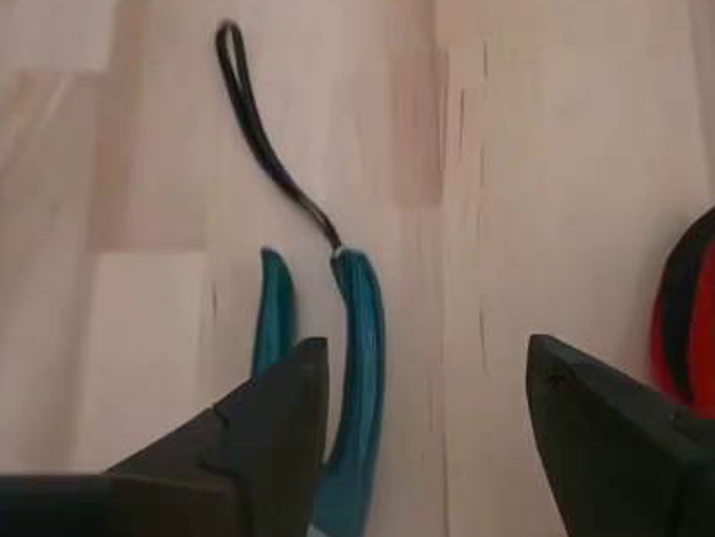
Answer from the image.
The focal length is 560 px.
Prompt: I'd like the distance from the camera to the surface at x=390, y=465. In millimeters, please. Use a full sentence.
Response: The surface at x=390, y=465 lies at roughly 199 millimeters from the camera.

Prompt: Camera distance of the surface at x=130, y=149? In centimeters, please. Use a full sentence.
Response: The distance between the lens and the surface at x=130, y=149 is 22.9 centimeters.

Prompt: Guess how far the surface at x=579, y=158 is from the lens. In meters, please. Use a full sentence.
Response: The distance between the lens and the surface at x=579, y=158 is 0.226 meters.

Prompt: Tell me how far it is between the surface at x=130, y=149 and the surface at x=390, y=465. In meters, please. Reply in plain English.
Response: Straight-line distance, the surface at x=130, y=149 to the surface at x=390, y=465: 0.159 meters.

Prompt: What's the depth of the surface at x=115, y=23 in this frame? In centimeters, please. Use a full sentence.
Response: The z-distance from the camera to the surface at x=115, y=23 is 24.3 centimeters.

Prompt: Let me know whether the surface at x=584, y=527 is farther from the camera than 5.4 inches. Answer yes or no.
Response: No.

